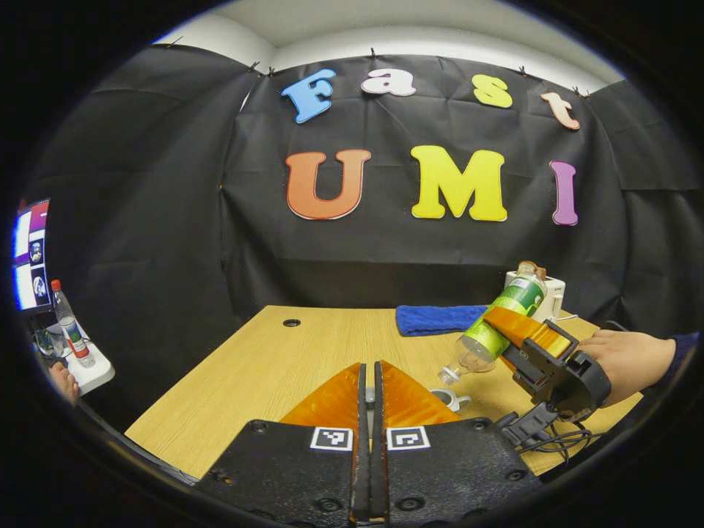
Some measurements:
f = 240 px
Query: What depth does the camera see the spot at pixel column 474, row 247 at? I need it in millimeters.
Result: The camera sees the spot at pixel column 474, row 247 at a depth of 688 millimeters.
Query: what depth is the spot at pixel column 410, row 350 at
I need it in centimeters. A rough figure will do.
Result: In this image, the depth of the spot at pixel column 410, row 350 is roughly 48 centimeters.
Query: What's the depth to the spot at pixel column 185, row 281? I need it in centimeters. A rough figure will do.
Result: In this image, the depth of the spot at pixel column 185, row 281 is roughly 64 centimeters.
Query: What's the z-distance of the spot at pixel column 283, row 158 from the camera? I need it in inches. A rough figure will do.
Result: In this image, the depth of the spot at pixel column 283, row 158 is roughly 31 inches.
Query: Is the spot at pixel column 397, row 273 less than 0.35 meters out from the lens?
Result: No
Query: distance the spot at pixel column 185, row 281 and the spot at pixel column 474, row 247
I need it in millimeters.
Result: Measured point to point, the spot at pixel column 185, row 281 and the spot at pixel column 474, row 247 are 967 millimeters apart.
